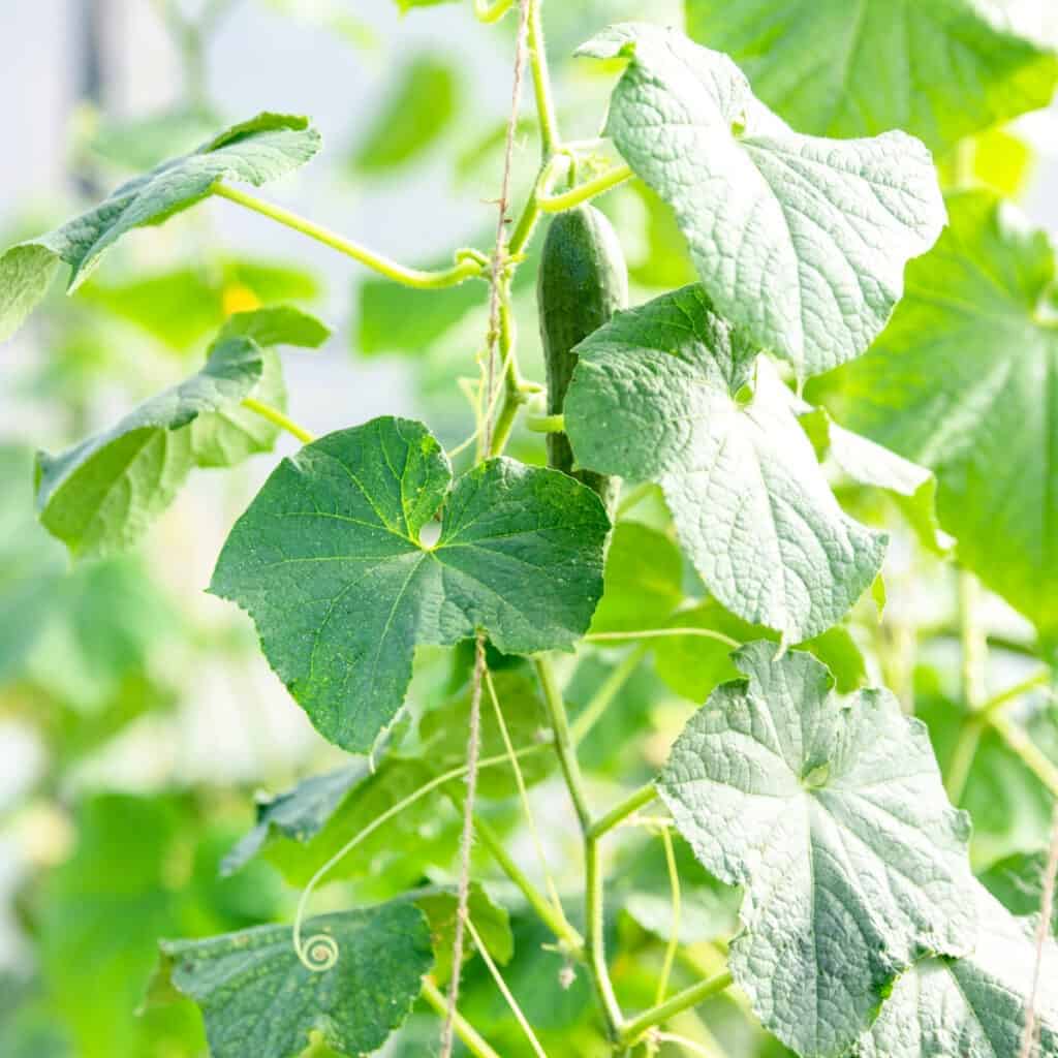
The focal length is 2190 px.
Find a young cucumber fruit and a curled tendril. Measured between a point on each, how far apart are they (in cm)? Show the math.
Young cucumber fruit: at (577, 313), depth ~ 79.0 cm
Curled tendril: at (323, 942), depth ~ 81.3 cm
Offset in the image plane ~ 24.9 cm
Depth offset = 81.3 - 79.0 = 2.3 cm
Distance = sqrt(offset in the image plane**2 + depth offset**2) = sqrt(24.9**2 + 2.3**2) = 25.0 cm
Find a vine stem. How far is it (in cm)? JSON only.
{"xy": [588, 847], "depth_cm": 80.5}
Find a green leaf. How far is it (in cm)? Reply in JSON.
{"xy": [403, 585], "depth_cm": 74.3}
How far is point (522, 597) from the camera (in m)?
0.74
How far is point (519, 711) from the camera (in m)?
0.89
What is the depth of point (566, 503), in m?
0.75
